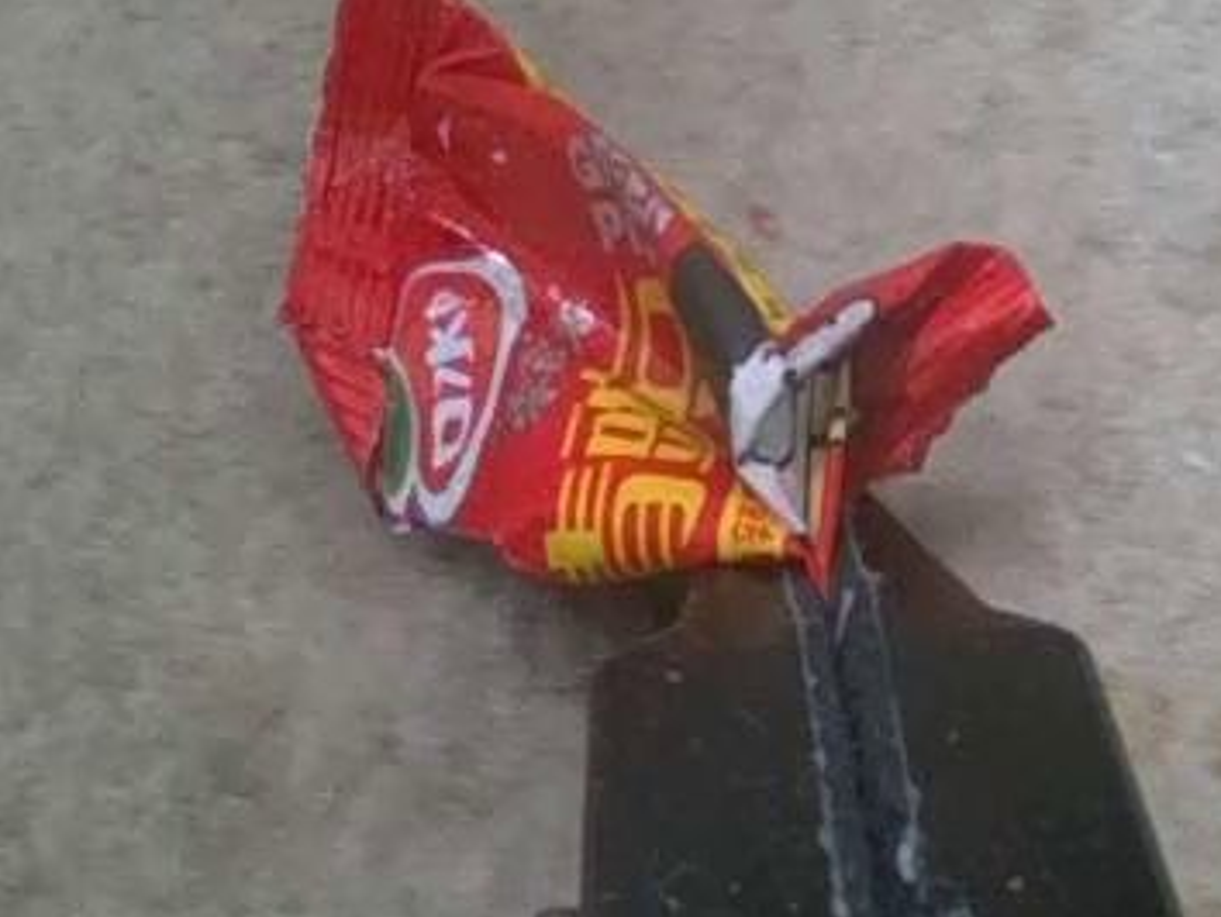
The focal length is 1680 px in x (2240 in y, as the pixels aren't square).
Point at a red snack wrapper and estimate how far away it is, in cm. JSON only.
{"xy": [553, 367], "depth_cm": 13.0}
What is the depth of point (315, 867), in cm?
12.7
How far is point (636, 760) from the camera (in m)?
0.110
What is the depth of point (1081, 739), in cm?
10.9
